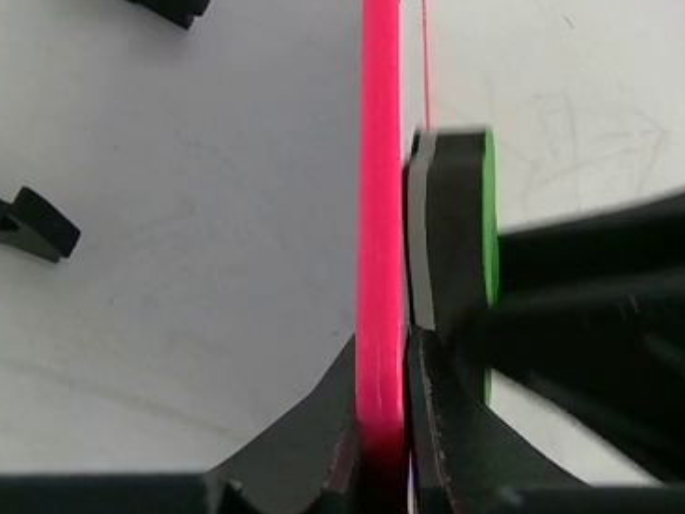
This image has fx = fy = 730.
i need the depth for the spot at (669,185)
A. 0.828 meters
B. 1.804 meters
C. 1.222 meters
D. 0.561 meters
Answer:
D
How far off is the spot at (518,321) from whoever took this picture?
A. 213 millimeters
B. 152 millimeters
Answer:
B
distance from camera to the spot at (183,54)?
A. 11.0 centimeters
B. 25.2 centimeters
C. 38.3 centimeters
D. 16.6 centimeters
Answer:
C
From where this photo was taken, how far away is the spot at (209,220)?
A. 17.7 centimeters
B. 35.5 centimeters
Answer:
B
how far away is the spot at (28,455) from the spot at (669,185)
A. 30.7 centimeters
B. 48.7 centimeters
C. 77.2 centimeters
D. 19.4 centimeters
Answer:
B
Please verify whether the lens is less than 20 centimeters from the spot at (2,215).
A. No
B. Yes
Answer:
A
